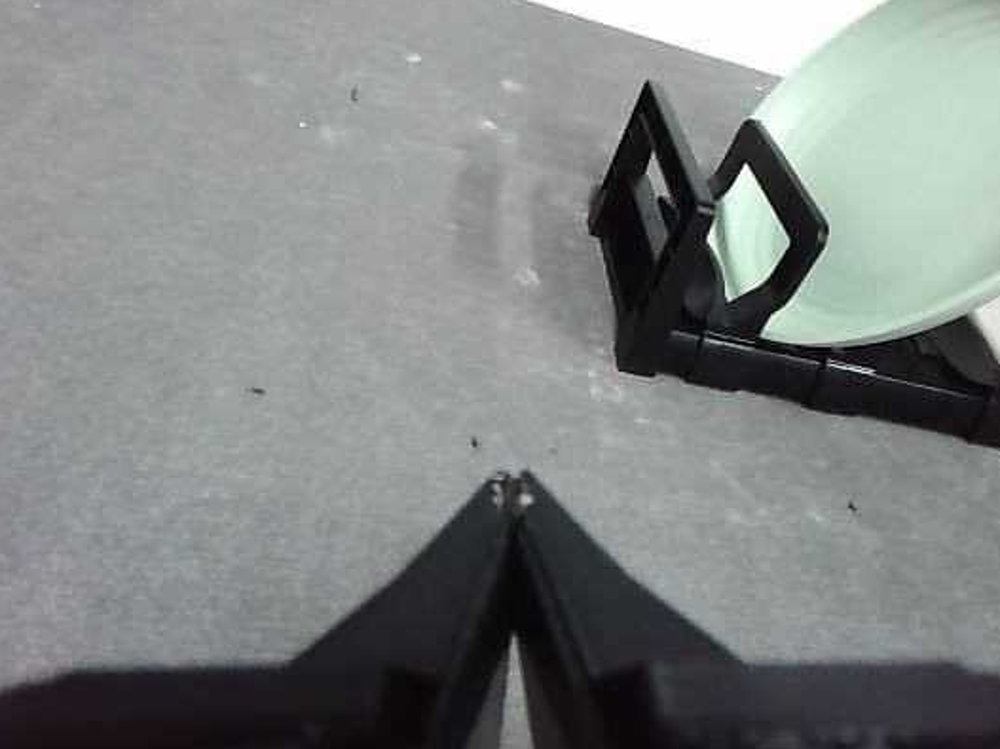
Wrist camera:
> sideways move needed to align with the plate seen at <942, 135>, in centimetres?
18.8 centimetres right, roughly.
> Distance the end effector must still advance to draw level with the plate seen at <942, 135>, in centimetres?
Estimated 26.9 centimetres.
